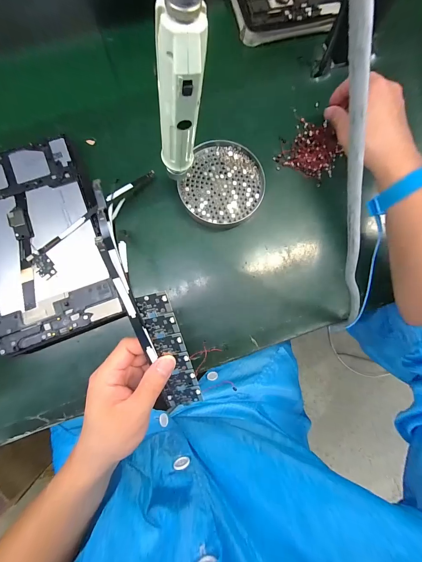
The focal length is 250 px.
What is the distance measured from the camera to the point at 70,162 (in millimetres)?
312

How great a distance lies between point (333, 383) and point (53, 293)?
112.2cm

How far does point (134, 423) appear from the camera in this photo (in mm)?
216

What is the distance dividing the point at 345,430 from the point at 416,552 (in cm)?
104.2

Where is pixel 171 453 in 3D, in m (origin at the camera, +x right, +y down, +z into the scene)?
(-0.051, 0.225, 0.325)

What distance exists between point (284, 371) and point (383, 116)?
420 millimetres

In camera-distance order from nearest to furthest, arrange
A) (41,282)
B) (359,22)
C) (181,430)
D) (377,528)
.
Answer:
1. (359,22)
2. (377,528)
3. (41,282)
4. (181,430)

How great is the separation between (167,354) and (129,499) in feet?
0.52

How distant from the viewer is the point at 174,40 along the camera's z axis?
144mm

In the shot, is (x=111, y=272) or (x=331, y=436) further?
(x=331, y=436)

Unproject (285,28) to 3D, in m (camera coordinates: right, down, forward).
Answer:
(0.112, -0.379, 0.374)

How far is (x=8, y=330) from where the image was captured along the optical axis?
28.5 cm

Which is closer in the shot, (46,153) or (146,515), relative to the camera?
(146,515)

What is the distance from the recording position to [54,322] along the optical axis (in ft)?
0.95

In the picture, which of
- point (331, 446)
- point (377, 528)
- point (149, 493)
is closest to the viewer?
point (377, 528)

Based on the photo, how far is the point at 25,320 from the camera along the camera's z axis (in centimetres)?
28.8

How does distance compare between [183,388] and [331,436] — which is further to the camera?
[331,436]

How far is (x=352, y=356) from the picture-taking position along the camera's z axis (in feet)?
3.36

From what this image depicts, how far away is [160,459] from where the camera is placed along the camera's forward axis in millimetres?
317

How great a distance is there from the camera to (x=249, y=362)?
485 millimetres

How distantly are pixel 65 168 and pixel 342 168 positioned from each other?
370mm

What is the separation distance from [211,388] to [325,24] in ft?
1.98

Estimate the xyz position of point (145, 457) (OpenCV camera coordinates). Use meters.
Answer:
(-0.086, 0.231, 0.327)
